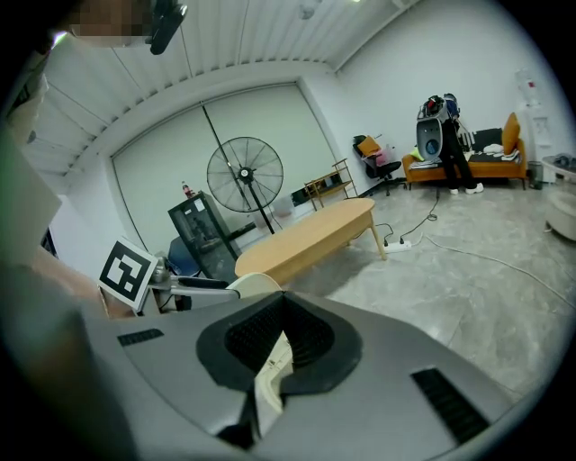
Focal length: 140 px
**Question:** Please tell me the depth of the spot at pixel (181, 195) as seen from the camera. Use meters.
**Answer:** The camera is 1.639 m from the spot at pixel (181, 195).

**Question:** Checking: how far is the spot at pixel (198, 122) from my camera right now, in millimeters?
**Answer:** I'd say 1530 mm.

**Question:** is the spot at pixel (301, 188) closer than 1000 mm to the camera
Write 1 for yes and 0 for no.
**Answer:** 0

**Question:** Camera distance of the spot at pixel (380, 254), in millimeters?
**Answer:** Estimated at 937 mm.

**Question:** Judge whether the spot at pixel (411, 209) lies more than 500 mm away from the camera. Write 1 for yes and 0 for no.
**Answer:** 1

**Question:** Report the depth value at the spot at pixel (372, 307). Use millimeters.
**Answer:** Estimated at 608 mm.

